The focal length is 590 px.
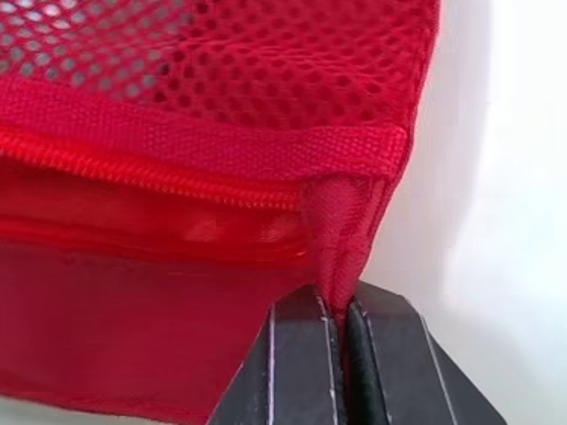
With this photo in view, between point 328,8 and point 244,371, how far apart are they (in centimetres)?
7.8

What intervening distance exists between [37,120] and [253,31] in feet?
0.145

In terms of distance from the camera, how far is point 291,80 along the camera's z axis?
0.110 m

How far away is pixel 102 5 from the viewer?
123mm

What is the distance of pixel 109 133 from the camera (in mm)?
106

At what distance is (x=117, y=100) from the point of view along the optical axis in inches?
4.35

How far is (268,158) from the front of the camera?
0.339 feet

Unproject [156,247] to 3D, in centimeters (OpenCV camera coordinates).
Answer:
(-2.4, 0.7, 11.1)

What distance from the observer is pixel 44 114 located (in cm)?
10.7

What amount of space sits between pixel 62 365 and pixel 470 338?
0.074 m

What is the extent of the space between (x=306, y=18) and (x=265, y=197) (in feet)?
0.130

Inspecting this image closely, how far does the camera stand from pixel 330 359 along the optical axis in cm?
6.9

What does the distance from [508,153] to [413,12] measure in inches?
1.30

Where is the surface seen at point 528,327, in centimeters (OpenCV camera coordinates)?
(4.1, 1.9, 9.8)

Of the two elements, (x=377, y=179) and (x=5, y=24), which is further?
(x=5, y=24)

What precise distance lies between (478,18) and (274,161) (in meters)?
0.066

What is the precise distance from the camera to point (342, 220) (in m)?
0.093

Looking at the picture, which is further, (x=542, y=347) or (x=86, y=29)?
(x=86, y=29)

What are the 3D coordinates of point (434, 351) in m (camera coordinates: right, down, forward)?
(0.018, 0.017, 0.071)

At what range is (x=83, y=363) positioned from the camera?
0.348ft
